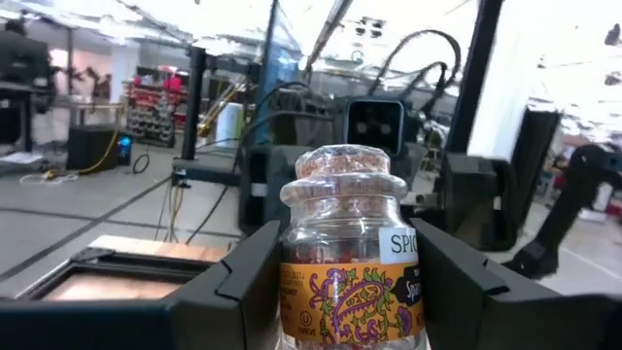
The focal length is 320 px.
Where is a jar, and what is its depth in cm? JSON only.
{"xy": [351, 281], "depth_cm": 7.7}
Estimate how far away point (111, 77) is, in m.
4.600
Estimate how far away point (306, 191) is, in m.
0.089
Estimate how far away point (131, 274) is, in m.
0.636
